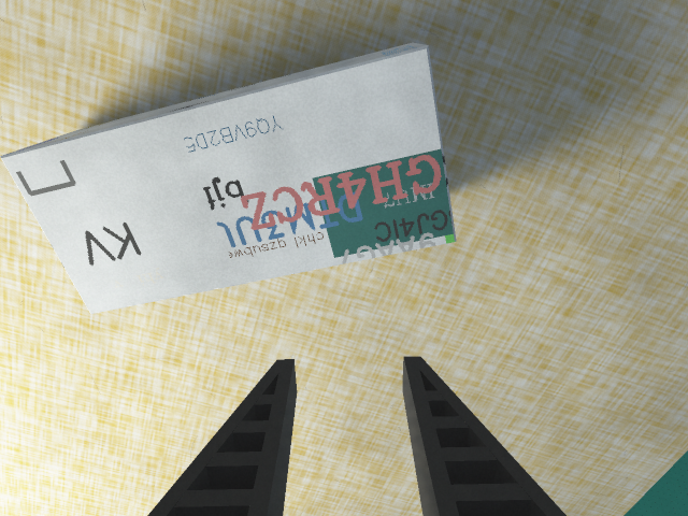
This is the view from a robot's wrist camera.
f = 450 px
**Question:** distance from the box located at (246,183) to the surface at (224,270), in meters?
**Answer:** 0.038 m

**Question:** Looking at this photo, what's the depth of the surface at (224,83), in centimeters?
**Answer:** 19.8 cm

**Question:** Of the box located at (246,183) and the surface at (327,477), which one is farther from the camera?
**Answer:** The surface at (327,477)

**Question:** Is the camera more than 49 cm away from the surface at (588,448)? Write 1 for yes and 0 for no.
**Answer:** 0

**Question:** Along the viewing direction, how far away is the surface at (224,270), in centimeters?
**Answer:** 18.1 cm

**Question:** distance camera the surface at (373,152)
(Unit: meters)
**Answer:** 0.158 m

